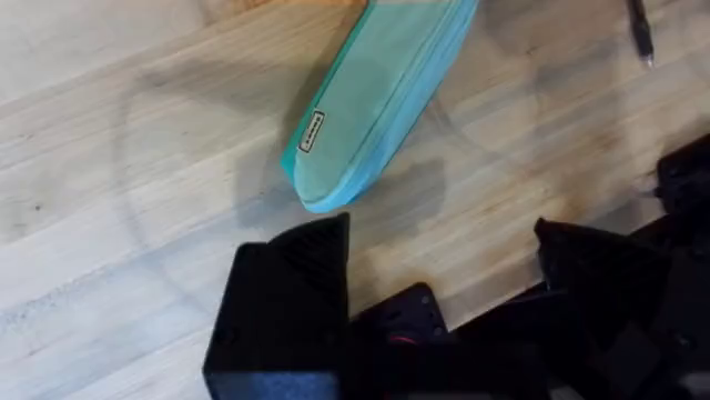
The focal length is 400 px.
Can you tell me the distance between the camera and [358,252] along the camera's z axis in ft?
1.282

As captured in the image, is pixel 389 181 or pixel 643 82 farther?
pixel 643 82

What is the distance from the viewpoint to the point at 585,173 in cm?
43.5

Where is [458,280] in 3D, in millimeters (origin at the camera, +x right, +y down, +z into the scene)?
(112, 80, 423)

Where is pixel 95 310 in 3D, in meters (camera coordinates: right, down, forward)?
(-0.217, 0.090, 0.342)

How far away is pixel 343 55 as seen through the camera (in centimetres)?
32.7

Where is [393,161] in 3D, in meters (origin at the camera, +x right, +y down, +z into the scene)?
(0.039, -0.040, 0.380)

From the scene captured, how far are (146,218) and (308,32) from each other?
8.13 inches

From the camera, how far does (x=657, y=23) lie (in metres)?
0.420

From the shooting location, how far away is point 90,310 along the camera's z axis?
341 mm

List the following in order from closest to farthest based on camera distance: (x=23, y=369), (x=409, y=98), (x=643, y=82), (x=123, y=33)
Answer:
(x=409, y=98) < (x=123, y=33) < (x=23, y=369) < (x=643, y=82)

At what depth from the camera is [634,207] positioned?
1.508 feet

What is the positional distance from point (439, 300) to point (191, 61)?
1.061ft

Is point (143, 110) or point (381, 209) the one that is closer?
point (143, 110)

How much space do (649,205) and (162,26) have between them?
531 millimetres

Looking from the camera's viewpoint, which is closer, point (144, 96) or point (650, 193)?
point (144, 96)

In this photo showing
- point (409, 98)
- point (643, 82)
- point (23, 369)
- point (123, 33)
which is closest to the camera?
point (409, 98)

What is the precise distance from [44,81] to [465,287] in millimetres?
413

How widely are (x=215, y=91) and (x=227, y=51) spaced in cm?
3.4

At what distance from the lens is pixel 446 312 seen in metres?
0.428

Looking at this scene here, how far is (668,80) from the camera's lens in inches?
17.22

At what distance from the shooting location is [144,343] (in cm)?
35.9

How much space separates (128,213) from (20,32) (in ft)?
0.490
